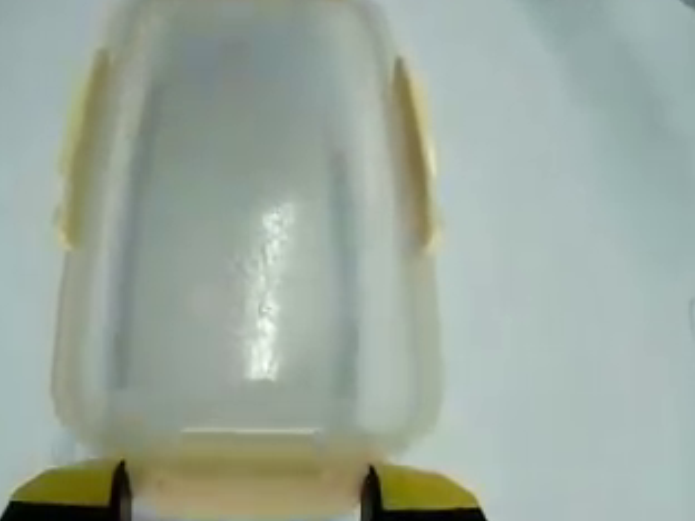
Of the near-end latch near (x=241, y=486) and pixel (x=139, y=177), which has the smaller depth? the near-end latch near (x=241, y=486)
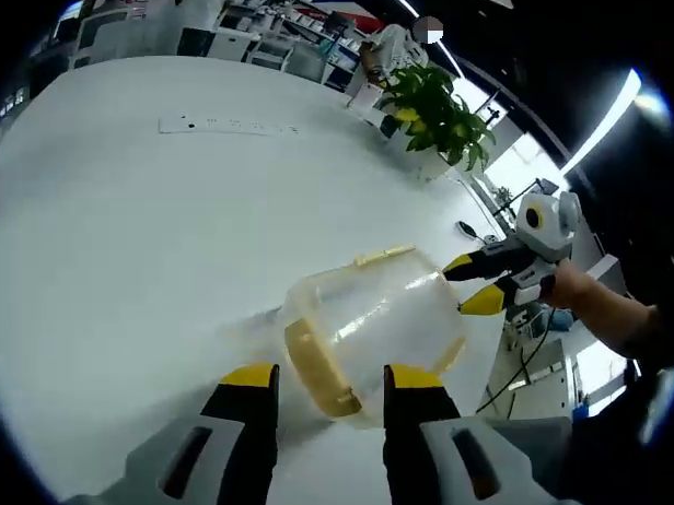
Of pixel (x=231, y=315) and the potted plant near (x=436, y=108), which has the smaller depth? pixel (x=231, y=315)
